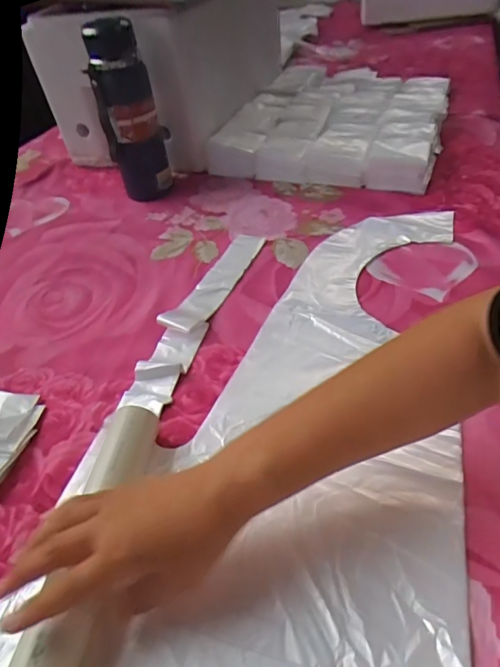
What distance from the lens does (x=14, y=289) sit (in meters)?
0.57

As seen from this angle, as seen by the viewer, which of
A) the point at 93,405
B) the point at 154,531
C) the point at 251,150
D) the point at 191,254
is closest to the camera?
the point at 154,531

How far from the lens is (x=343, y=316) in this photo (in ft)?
1.60

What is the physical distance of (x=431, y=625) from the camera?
11.29 inches

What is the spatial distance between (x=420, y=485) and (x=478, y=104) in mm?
734

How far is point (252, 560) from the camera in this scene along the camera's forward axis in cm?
32.8

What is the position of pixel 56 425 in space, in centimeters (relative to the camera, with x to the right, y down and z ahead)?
(-18.0, 8.5, 42.6)

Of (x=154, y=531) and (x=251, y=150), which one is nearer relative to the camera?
(x=154, y=531)

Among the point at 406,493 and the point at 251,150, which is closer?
the point at 406,493

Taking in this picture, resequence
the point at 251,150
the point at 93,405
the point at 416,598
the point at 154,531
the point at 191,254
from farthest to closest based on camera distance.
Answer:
the point at 251,150, the point at 191,254, the point at 93,405, the point at 416,598, the point at 154,531

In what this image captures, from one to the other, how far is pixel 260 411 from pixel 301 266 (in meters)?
0.21

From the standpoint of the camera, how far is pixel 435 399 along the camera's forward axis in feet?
0.94

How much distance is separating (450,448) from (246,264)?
326mm

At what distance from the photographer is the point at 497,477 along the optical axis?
1.166ft

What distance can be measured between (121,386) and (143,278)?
17.3 centimetres

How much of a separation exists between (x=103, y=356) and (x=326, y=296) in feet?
0.83

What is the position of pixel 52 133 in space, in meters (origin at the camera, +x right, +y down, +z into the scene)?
(-0.409, -0.414, 0.951)

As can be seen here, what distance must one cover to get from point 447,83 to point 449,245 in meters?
0.46

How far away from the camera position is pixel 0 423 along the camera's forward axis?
415 millimetres

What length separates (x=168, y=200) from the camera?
0.71 m

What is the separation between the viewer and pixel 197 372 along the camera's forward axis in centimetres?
46.0

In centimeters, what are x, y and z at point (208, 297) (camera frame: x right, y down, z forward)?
(-4.9, -4.2, 53.7)

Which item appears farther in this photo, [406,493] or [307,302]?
[307,302]
